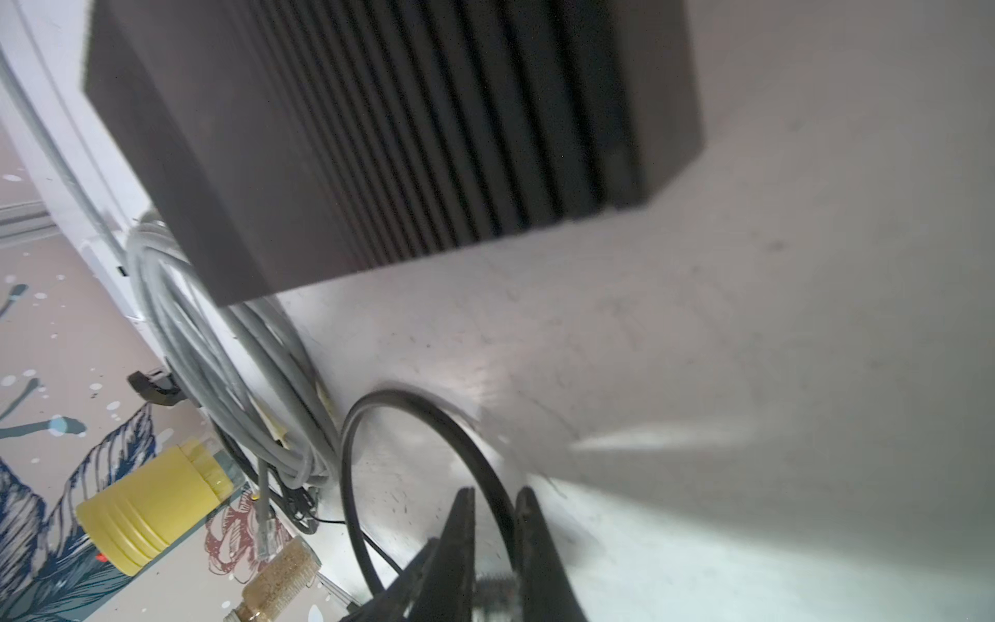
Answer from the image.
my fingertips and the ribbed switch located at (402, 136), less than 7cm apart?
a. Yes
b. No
b
